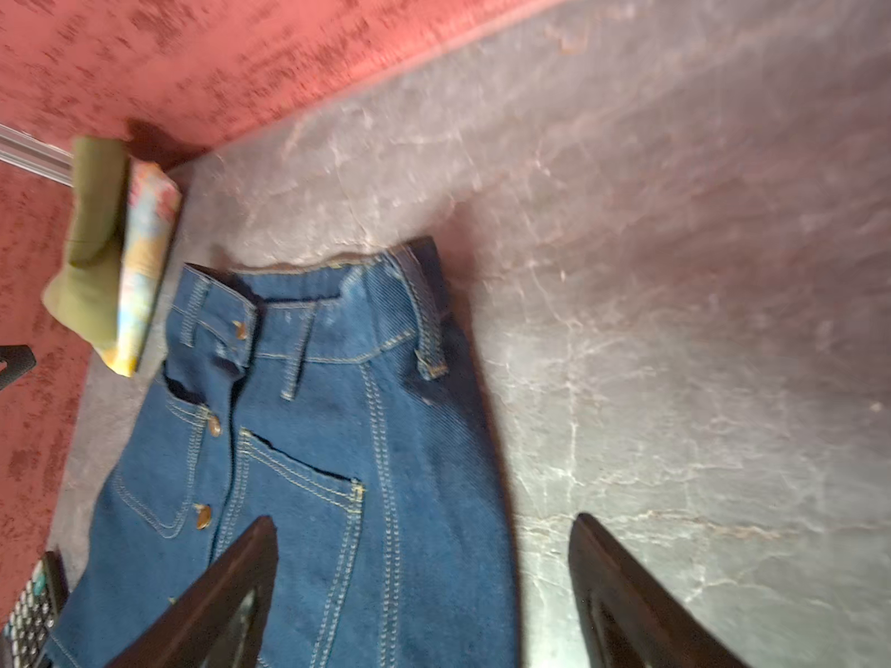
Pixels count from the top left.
Operator: How far forward must the end effector still travel before its fingertips come level with the denim? Round it. Answer in a sentence.
Robot: The approach-axis offset between the TCP and the denim is 6 inches.
Operator: Left or right: where is the denim relative to the jaws? Answer in a sentence.
Robot: For alignment with the denim, the direction of travel is left.
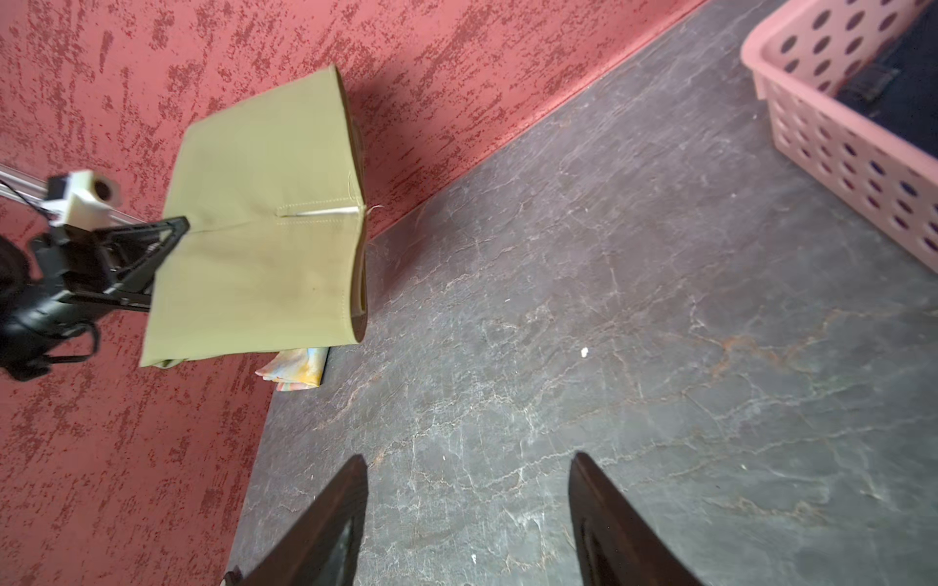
Operator: How far forward must the end effector still travel before its fingertips come level with the pink perforated basket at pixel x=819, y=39? Round it. Answer in a sentence.
Robot: The approach-axis offset between the TCP and the pink perforated basket is 6 inches.
Operator: Left or right: where is the pink perforated basket relative to the jaws? Answer in a sentence.
Robot: For alignment with the pink perforated basket, the direction of travel is right.
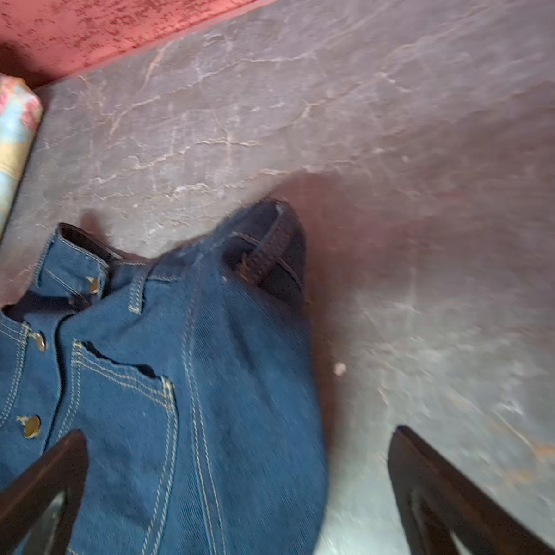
Operator: How far forward must the end effector still travel before its fingertips come level with the denim? Round it. Answer in a sentence.
Robot: The approach-axis offset between the TCP and the denim is 3 inches.
Operator: Left or right: where is the denim relative to the jaws? Answer in a sentence.
Robot: For alignment with the denim, the direction of travel is left.
